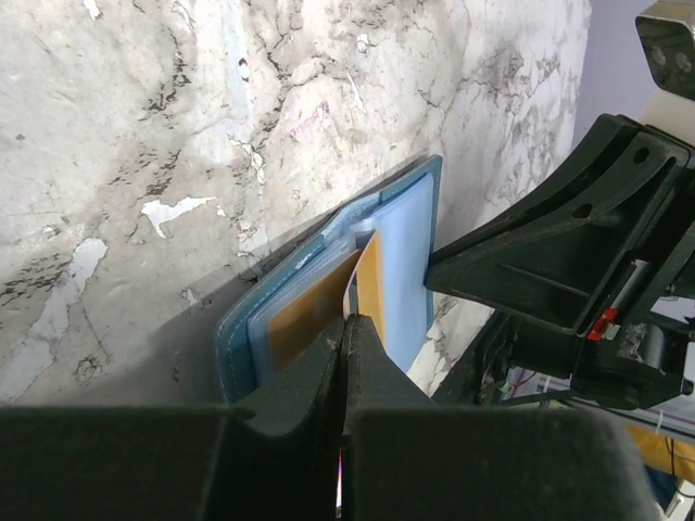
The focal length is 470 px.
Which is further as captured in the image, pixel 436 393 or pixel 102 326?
pixel 436 393

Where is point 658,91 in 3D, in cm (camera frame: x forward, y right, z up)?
(22.9, 15.7, 8.5)

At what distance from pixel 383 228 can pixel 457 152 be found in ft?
0.340

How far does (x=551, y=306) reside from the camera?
236 millimetres

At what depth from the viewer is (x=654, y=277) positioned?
0.684 feet

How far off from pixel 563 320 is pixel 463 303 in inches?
4.04

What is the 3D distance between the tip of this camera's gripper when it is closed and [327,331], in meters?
0.025

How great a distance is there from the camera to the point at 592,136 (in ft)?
0.743

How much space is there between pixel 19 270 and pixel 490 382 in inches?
15.27

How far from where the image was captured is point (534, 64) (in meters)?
0.377

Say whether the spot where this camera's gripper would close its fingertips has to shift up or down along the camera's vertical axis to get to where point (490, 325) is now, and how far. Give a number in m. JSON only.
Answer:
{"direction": "down", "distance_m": 0.037}

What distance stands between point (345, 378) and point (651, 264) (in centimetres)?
18.5

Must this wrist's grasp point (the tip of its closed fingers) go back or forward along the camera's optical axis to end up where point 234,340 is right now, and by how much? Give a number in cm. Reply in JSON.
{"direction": "back", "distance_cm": 1.8}

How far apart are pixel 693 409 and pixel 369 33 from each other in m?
0.398

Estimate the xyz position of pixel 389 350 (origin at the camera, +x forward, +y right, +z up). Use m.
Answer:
(0.220, 0.020, -0.042)

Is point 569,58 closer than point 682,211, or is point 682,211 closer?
point 682,211

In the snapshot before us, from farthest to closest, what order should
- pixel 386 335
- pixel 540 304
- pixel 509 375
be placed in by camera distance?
pixel 509 375 → pixel 540 304 → pixel 386 335

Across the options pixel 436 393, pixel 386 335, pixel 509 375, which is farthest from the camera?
pixel 509 375

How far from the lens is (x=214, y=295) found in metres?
0.133

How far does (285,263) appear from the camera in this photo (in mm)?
151

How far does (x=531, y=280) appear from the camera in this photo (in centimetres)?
23.2

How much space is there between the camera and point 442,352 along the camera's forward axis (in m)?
0.316

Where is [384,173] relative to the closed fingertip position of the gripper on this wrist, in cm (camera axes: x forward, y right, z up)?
(5.3, 1.6, 5.8)

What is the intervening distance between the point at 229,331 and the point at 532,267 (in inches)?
6.26

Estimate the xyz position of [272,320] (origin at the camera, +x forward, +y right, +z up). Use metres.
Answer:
(0.139, -0.022, -0.018)

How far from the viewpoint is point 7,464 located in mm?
32
